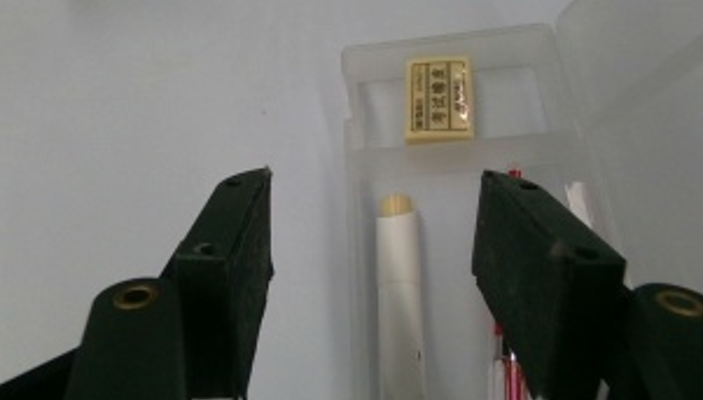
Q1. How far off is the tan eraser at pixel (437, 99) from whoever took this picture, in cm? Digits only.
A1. 17.1

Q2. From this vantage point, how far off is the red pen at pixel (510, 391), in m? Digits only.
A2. 0.139

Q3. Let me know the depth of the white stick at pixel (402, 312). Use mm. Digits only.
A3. 151

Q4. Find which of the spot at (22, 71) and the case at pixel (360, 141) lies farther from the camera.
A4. spot at (22, 71)

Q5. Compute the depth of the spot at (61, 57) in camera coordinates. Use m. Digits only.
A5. 0.221

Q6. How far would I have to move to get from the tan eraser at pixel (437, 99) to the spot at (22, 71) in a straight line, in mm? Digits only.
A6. 189

